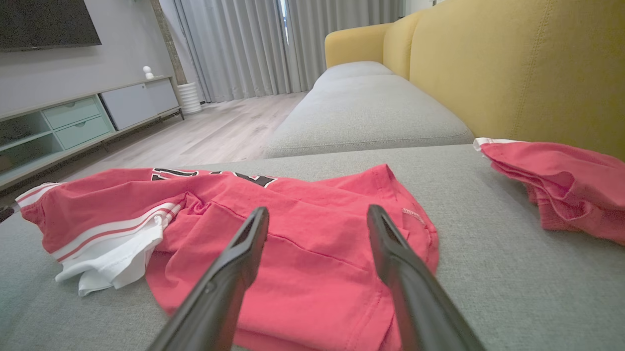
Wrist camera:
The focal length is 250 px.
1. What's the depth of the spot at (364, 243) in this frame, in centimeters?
19.2
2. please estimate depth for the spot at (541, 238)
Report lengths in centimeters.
20.6
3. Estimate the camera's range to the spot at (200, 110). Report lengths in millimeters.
3327
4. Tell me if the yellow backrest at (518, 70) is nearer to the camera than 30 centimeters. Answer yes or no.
no
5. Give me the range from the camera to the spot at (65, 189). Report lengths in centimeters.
25.6
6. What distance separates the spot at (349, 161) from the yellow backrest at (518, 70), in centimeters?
40.5
